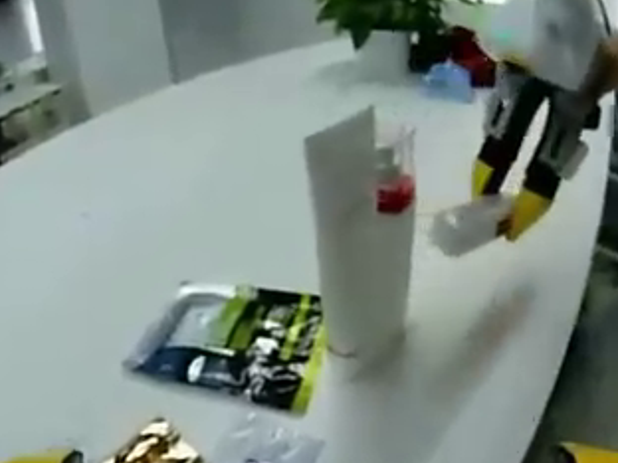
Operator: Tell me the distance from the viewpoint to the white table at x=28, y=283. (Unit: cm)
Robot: Around 42.6 cm.
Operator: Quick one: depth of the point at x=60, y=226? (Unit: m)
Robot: Around 0.533 m.
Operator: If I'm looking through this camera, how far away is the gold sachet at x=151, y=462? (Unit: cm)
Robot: Around 24.3 cm.
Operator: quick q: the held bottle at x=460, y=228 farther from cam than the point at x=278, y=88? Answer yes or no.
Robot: No.
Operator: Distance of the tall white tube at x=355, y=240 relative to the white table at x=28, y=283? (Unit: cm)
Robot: Around 42.1 cm.
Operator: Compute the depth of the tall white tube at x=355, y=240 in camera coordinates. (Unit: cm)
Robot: Around 22.6 cm.
